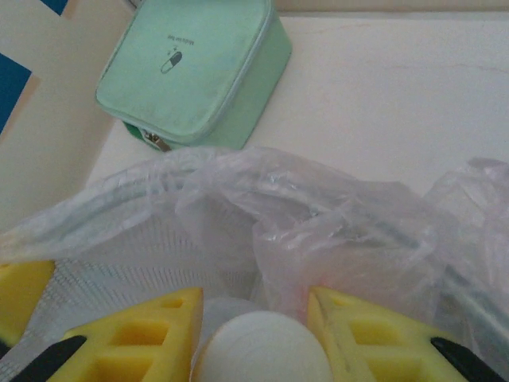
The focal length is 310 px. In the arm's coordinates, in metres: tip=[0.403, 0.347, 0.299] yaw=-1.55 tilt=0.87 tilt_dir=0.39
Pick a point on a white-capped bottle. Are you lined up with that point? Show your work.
White-capped bottle: at (266, 354)
Going straight down, the gripper lands at: (357, 298)
Offset right in the picture ≈ 0.012 m (measured in the arm's xy plane; from this camera angle, the point appears left of the landing spot)
Offset up in the picture ≈ -0.010 m
Picture right, in the arm's axes = (cos(yaw), sin(yaw)) = (cos(-1.55), sin(-1.55)) = (0.021, -1.000)
Picture up, in the arm's axes = (-sin(yaw), cos(yaw)) = (1.000, 0.021)
Move = offset right × picture right + offset up × picture up = 0.012 × (0.021, -1.000) + (-0.010) × (1.000, 0.021) = (-0.010, -0.012) m
New position = tip + move = (0.403, 0.347) + (-0.010, -0.012) = (0.393, 0.335) m
Distance to move = √((-0.010)² + (-0.012)²) = 0.016 m
Lined up (within 0.02 m)? 0.016 < 0.02, so yes
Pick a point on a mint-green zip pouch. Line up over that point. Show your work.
Mint-green zip pouch: at (199, 72)
Going straight down, the gripper lands at: (357, 298)
Offset right in the picture ≈ -0.162 m
Offset up in the picture ≈ 0.281 m
Picture right, in the arm's axes = (cos(yaw), sin(yaw)) = (cos(-1.55), sin(-1.55)) = (0.021, -1.000)
Picture up, in the arm's axes = (-sin(yaw), cos(yaw)) = (1.000, 0.021)
Move = offset right × picture right + offset up × picture up = -0.162 × (0.021, -1.000) + 0.281 × (1.000, 0.021) = (0.278, 0.168) m
New position = tip + move = (0.403, 0.347) + (0.278, 0.168) = (0.681, 0.515) m
Distance to move = √(0.278² + 0.168²) = 0.325 m
Lined up already (within 0.02 m)? 0.325 ≥ 0.02, so no
